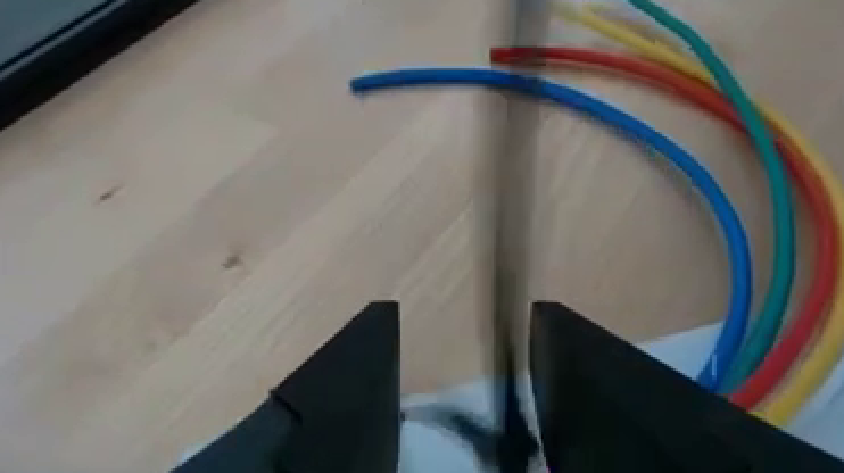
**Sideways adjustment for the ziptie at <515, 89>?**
Should be 2.9 centimeters to the right.

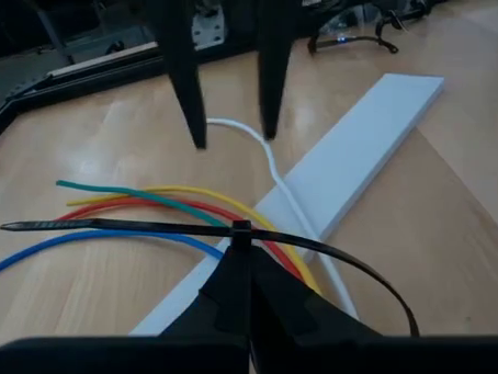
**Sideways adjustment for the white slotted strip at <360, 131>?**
Should be 10.0 centimeters to the right.

